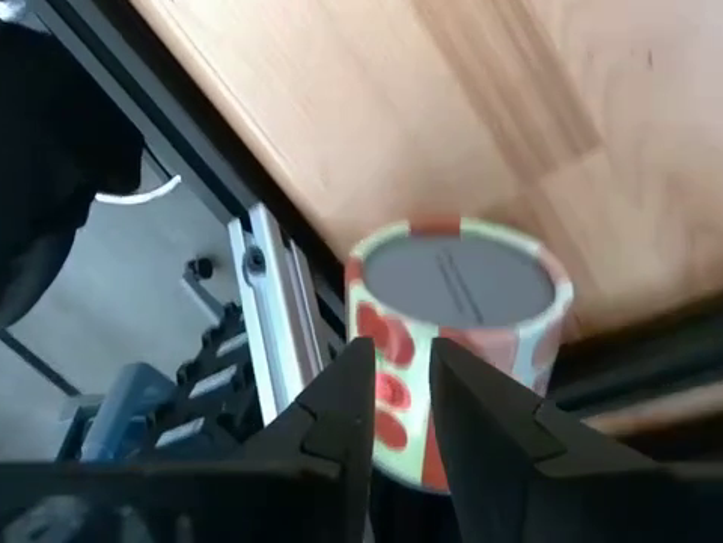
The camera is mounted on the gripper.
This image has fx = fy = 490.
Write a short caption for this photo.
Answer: Robot gripper reaching toward a patterned can
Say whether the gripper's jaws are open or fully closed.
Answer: Open
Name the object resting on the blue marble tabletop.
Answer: The surface isn't blue marble but light brown wood, and a can with a red and pale green label is at its edge.
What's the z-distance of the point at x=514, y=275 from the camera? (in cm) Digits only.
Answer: 13.8
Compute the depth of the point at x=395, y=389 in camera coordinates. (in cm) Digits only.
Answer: 12.6
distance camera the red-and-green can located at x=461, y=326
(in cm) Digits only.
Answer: 11.8
